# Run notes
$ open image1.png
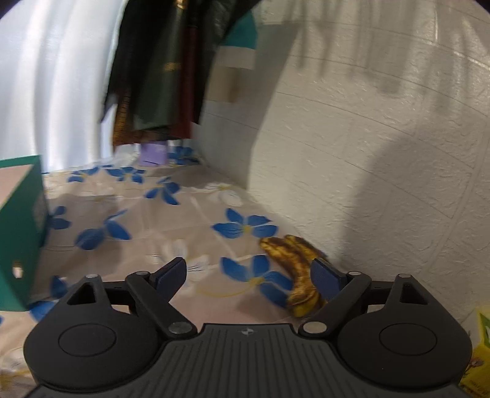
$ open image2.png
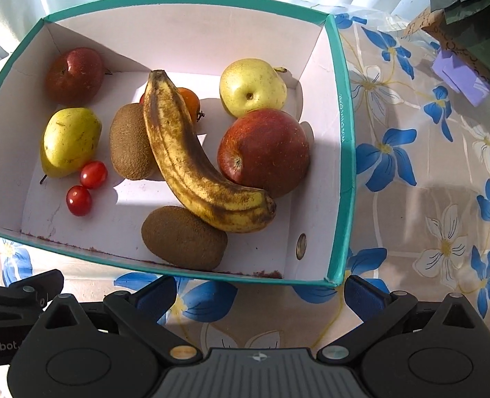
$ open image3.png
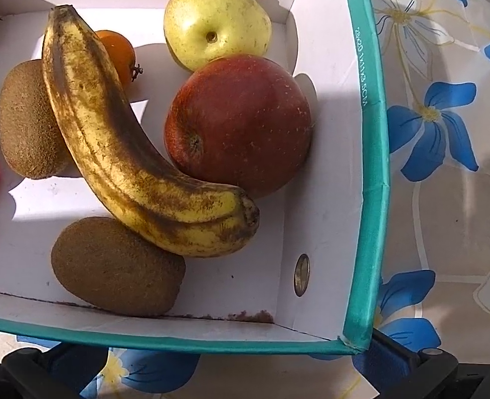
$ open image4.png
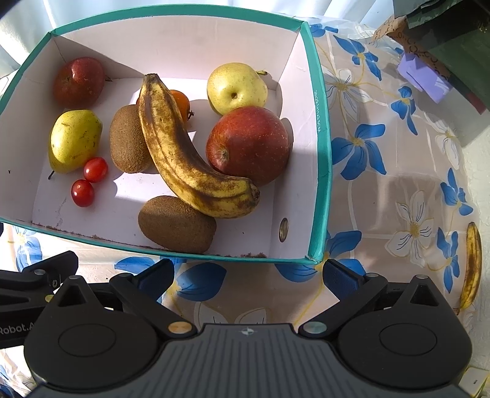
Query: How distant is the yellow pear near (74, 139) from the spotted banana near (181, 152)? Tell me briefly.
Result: Best guess: 108 mm.
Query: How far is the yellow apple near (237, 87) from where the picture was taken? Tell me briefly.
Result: Roughly 186 mm.
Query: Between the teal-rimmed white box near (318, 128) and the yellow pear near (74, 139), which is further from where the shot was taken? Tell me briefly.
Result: The yellow pear is the farther one.
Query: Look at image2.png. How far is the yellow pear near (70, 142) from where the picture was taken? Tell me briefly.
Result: Looks like 175 mm.
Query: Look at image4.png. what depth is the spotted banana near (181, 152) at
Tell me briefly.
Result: 171 mm or so.
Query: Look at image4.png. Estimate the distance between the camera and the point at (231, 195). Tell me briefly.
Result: Estimated at 160 mm.
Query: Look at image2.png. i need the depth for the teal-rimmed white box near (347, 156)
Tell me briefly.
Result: Estimated at 132 mm.
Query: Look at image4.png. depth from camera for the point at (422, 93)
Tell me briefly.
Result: It's roughly 311 mm from the lens.
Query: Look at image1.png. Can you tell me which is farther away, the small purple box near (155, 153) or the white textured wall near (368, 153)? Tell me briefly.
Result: Probably the small purple box.
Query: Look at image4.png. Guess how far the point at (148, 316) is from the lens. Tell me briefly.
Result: Roughly 57 mm.
